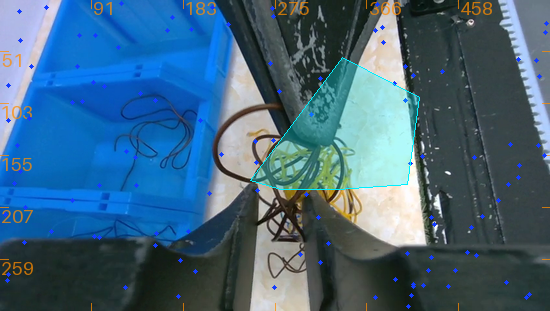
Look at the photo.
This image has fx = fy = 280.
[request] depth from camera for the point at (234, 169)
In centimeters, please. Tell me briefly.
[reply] Estimated at 37.9cm.
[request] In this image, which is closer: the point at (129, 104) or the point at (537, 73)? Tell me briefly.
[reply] I'd say the point at (537, 73).
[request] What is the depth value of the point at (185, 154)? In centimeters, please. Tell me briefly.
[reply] 40.2cm, roughly.
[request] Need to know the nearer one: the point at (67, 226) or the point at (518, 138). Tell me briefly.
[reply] the point at (518, 138)
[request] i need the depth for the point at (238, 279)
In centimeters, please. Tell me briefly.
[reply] Roughly 8.0cm from the viewpoint.
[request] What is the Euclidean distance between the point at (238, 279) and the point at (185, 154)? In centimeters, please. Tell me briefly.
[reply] They're about 34.7cm apart.
